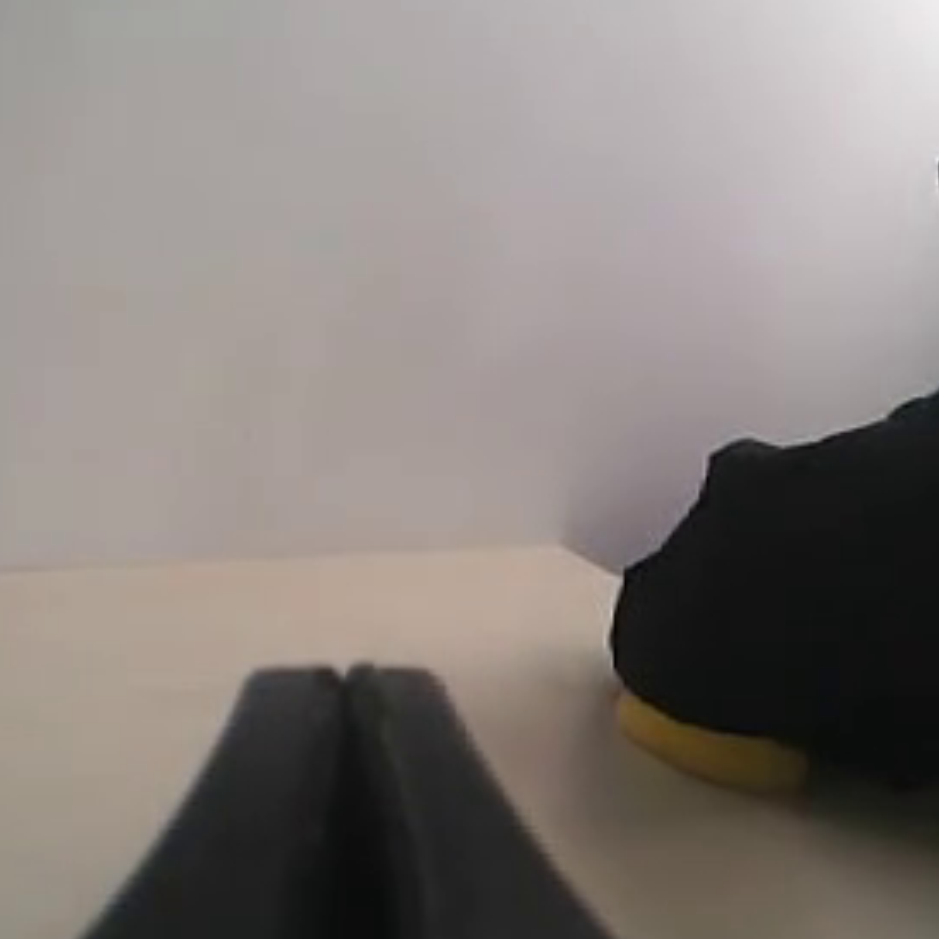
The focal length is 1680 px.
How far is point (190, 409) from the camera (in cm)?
90.7
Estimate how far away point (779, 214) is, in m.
1.144
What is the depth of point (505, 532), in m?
1.105
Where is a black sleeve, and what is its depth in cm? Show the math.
Position in the image: (868, 601)
Endpoints: (840, 762), (859, 430)
Size in pixels = √((859 - 840)² + (762 - 430)²) = 333 px
Physical size ≈ 15.5 cm
Distance = focal length × physical size / size in pixels = 1680 × 15.5 / 333 = 78.2 cm
